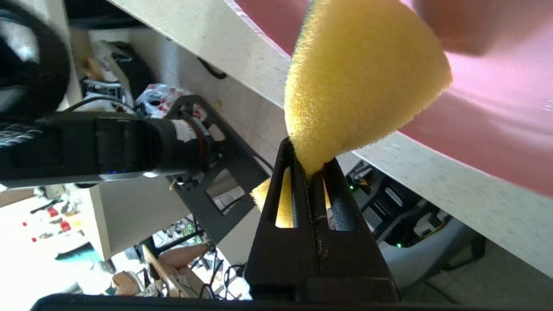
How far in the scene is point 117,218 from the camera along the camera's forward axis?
1344mm

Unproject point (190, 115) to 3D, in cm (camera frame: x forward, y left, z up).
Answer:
(44.4, 14.1, 6.6)

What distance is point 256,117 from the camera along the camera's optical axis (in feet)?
5.235

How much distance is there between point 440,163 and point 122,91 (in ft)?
7.049

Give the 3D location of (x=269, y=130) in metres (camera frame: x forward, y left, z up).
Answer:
(1.565, 0.054, 0.144)

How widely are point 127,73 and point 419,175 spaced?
2.222 meters

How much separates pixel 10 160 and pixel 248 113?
1.397 meters

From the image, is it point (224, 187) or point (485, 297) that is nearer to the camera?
point (224, 187)

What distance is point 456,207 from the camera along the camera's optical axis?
9.12 inches

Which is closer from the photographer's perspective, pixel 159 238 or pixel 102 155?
pixel 102 155

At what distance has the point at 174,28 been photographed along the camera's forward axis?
15.36 inches

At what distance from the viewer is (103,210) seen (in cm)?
127.5

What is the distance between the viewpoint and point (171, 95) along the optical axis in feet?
5.899

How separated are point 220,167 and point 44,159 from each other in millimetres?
219

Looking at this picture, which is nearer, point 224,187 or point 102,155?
point 102,155

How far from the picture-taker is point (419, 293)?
1148mm

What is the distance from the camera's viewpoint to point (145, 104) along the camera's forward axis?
1752mm
